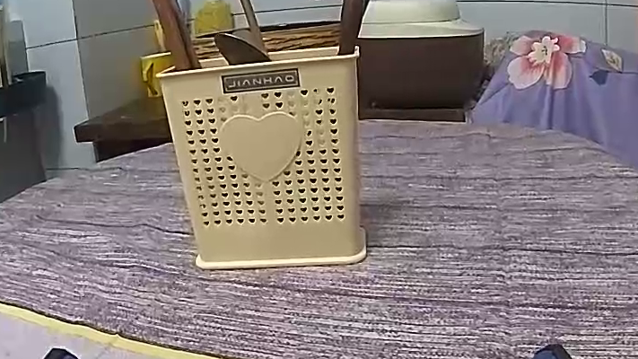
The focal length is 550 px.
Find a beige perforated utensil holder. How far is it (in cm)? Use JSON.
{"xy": [266, 139], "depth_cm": 38.1}
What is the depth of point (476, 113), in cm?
90.0
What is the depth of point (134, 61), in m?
1.322
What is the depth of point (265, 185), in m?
0.396
